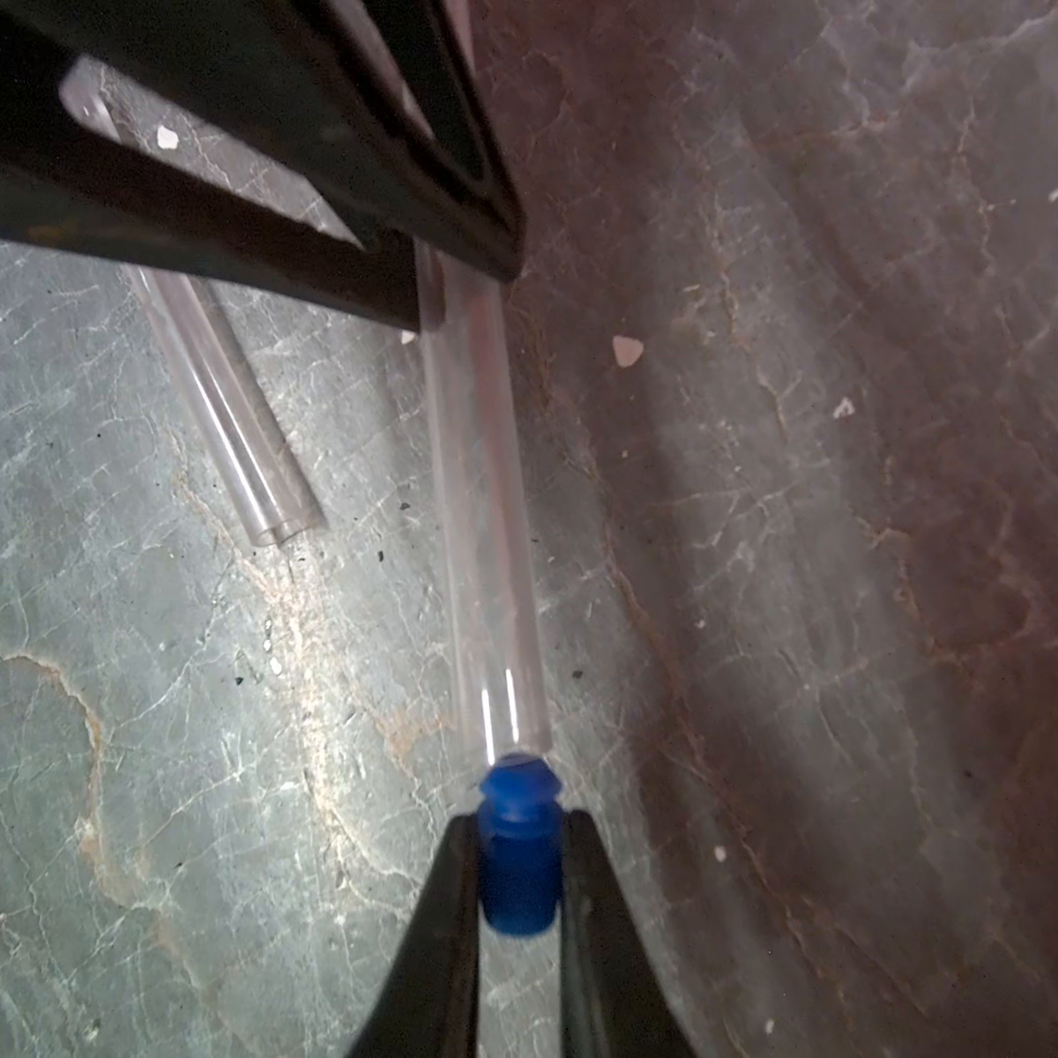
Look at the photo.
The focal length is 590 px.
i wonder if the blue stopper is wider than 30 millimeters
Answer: No.
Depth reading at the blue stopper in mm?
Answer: 89
